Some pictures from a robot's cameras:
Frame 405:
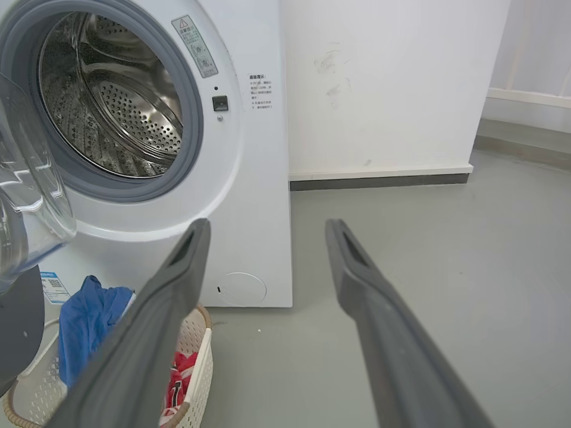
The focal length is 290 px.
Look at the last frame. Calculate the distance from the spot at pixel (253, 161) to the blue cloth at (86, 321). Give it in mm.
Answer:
434
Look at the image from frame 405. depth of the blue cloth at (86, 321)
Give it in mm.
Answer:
520
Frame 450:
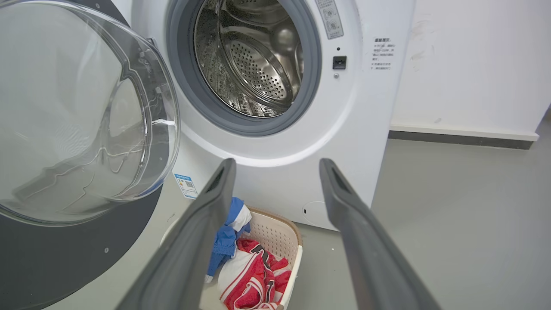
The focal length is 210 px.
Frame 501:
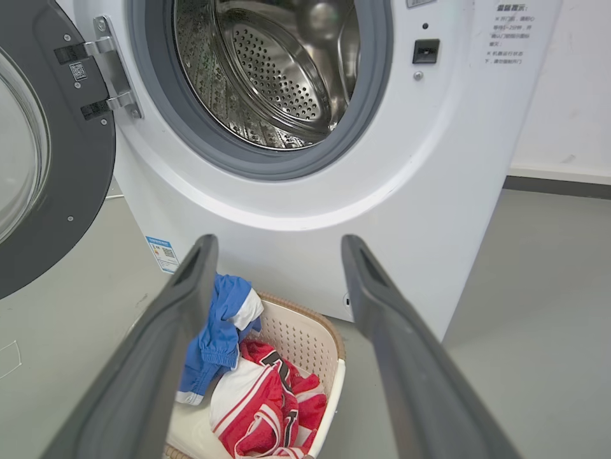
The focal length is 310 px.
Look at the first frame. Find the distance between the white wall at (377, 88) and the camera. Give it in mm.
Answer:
981
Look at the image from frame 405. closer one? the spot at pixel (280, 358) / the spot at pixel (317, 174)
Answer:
spot at pixel (280, 358)
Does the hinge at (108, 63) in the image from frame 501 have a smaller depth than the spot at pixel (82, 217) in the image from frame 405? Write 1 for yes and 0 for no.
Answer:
1
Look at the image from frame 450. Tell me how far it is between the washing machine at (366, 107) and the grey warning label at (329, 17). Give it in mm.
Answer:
161
